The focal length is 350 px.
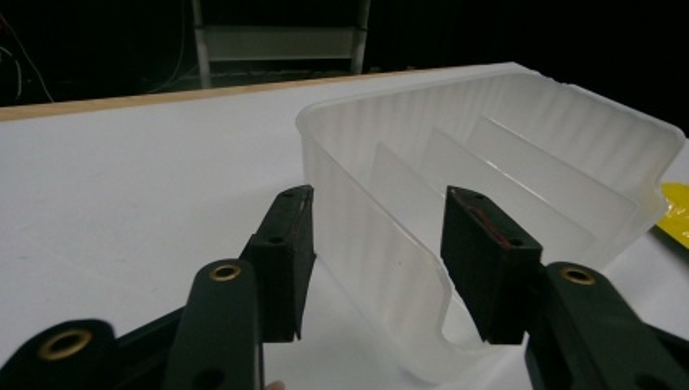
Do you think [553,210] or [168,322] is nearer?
[168,322]

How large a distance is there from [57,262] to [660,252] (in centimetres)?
42.9

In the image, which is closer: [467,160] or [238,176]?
[467,160]

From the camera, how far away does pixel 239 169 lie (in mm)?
294

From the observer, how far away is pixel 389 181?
240mm

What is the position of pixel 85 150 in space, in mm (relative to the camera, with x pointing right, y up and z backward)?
(-213, 37, -287)

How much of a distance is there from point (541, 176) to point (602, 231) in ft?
0.173

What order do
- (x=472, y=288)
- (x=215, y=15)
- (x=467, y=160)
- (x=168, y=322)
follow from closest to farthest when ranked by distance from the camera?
(x=168, y=322), (x=472, y=288), (x=467, y=160), (x=215, y=15)

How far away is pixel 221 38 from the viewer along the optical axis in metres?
1.517

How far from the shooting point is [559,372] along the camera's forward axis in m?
0.061

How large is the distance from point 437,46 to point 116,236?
1.789 meters

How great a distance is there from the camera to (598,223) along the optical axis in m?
0.232

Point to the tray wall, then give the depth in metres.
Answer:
(567, 104), 0.281 metres

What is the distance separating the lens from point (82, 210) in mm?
238

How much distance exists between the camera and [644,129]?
0.809 feet

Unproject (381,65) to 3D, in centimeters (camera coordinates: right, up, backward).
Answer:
(19.0, 68.1, -185.1)

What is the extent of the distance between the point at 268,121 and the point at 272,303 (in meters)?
0.309

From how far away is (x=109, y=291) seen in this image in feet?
0.643
